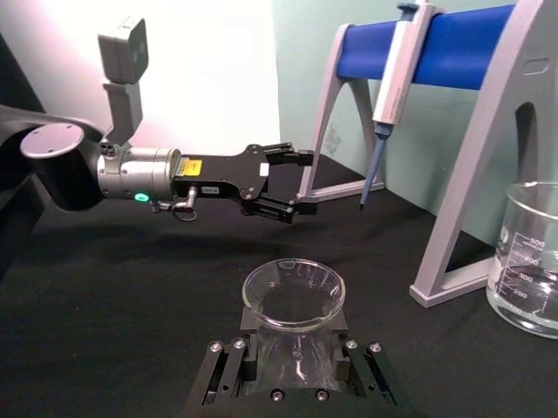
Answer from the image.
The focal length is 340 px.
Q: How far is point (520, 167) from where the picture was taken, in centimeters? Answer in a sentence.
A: From the look of it, point (520, 167) is 34.0 cm from the camera.
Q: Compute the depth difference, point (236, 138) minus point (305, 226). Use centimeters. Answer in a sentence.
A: The additional distance from the camera to point (236, 138), beyond point (305, 226), is 55.6 cm.
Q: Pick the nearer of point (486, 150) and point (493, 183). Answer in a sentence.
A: Looking at point (486, 150) and point (493, 183), what sits nearer the lens is point (486, 150).
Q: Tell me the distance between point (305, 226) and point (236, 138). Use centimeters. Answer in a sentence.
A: Point (236, 138) lies at a distance from point (305, 226) of about 63.0 cm.
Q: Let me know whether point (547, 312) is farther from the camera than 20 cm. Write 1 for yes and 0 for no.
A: 1
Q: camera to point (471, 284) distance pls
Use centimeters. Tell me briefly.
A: The z-distance from the camera to point (471, 284) is 35.5 cm.
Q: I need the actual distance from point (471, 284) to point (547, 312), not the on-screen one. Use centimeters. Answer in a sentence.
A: A string stretched from point (471, 284) to point (547, 312) would measure 7.1 cm.
